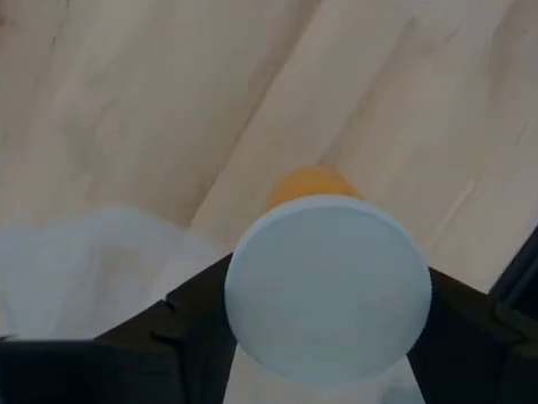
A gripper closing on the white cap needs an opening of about 45 mm.
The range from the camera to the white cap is 78 mm.
